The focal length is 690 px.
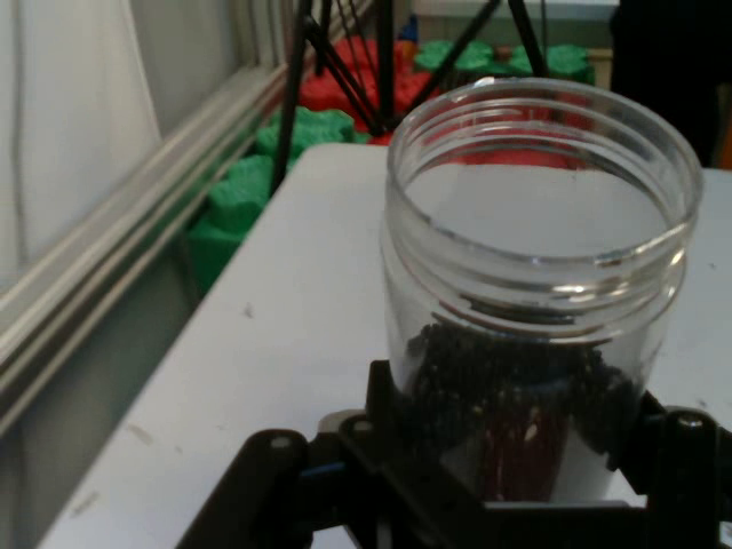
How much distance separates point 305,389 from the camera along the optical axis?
46.9 cm

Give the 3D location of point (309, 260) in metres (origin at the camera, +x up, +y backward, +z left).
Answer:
(0.012, -0.596, 0.049)

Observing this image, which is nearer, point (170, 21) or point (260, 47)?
point (170, 21)

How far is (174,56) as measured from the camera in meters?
0.874

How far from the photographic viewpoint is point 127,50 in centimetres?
77.7

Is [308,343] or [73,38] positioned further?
[73,38]

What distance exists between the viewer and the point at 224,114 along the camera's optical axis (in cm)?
90.0

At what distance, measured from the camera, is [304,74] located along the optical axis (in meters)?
1.065

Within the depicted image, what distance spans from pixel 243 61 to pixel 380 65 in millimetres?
288

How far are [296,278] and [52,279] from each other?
21.3 centimetres

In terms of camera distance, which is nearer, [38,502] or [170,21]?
[38,502]

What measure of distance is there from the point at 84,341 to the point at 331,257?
23.4 centimetres

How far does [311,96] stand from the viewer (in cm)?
102.5

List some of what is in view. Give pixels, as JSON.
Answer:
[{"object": "jar", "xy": [538, 297]}]

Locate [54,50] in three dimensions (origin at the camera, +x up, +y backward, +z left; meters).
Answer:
(0.212, -0.662, 0.296)

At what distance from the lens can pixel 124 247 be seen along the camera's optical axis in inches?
26.36

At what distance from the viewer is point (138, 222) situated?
2.276 feet

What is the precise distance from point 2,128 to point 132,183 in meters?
0.154
